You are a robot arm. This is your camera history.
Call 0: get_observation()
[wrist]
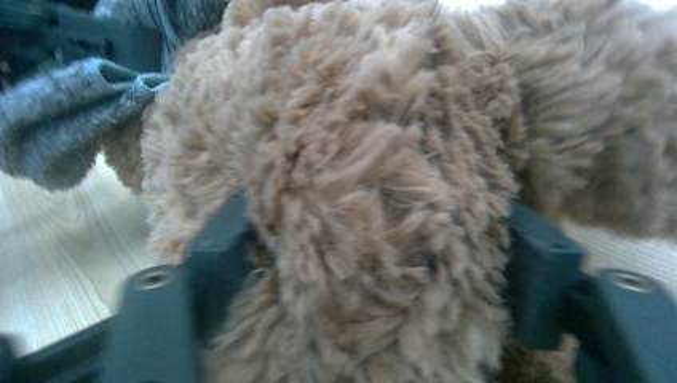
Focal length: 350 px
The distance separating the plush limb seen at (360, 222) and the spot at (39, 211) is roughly 331 mm.
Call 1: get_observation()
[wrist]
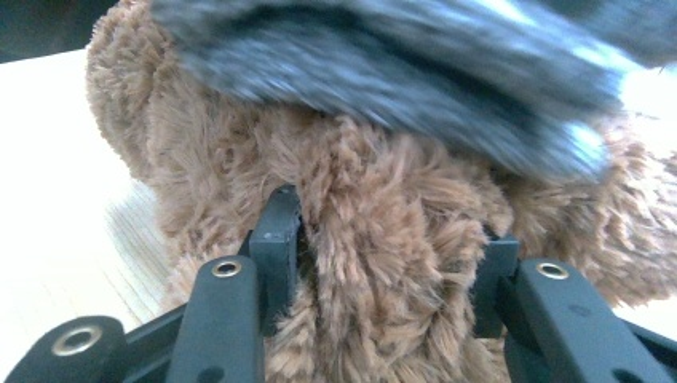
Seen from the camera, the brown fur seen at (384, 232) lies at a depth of 74 mm.
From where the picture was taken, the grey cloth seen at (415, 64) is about 74 mm away.
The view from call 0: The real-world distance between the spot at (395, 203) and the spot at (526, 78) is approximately 46 mm.
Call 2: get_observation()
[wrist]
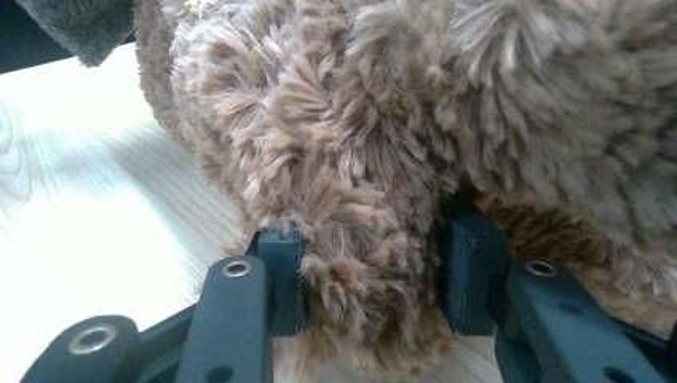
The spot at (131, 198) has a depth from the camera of 208 mm.
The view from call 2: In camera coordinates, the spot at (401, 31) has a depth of 69 mm.
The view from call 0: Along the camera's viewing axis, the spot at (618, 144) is 78 mm out.
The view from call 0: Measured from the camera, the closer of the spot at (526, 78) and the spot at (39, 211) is the spot at (526, 78).
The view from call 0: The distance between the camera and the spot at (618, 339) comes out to 55 mm.
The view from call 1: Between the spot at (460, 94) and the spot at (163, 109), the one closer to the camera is the spot at (460, 94).
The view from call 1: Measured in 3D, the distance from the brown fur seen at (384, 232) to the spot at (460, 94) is 33 mm.
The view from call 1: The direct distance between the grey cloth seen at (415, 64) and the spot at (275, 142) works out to 38 mm.
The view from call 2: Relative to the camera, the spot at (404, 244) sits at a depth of 76 mm.
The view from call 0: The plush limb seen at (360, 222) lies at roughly 68 mm from the camera.
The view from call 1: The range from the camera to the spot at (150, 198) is 218 mm.
